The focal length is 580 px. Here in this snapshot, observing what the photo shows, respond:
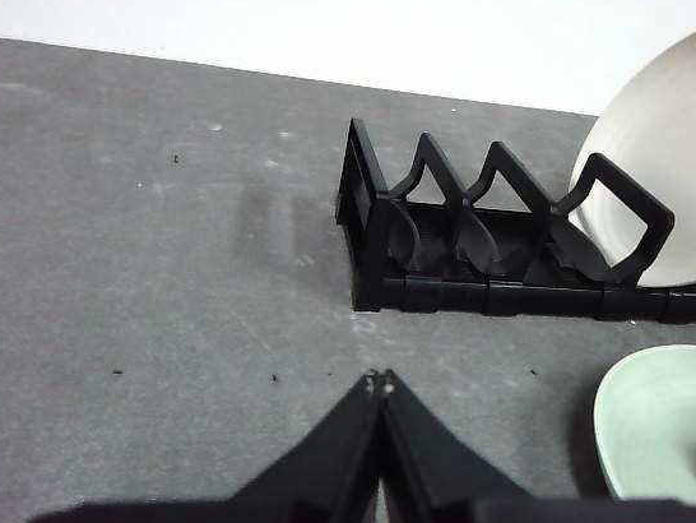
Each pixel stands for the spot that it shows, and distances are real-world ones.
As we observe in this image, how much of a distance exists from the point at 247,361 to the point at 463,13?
56.7cm

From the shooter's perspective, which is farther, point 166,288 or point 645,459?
point 166,288

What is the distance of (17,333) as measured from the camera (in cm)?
29.2

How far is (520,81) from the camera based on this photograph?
761 millimetres

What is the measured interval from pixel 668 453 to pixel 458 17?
575 millimetres

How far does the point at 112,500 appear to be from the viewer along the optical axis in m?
0.226

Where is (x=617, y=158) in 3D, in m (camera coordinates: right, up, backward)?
(0.212, 0.081, -0.449)

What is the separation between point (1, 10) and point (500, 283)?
0.617 metres

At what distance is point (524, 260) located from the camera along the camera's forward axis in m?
0.366

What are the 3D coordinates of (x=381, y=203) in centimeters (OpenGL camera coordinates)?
(1.9, 3.2, -31.9)

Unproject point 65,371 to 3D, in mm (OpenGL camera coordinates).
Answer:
(-130, -51, -276)

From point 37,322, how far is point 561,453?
26.9cm

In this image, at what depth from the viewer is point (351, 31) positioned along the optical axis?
69.8 cm

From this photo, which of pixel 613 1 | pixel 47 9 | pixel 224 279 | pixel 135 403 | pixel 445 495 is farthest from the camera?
pixel 613 1

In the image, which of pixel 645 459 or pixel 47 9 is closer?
pixel 645 459

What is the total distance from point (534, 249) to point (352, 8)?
44.5 centimetres

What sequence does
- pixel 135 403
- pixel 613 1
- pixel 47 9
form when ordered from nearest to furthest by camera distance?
pixel 135 403 < pixel 47 9 < pixel 613 1

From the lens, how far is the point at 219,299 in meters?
0.337

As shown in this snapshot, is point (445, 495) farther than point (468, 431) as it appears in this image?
No

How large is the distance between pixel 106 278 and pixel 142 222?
6.5cm

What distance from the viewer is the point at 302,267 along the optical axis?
378mm

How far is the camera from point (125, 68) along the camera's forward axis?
0.639 meters

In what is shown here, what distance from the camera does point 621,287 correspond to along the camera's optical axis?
0.375 m
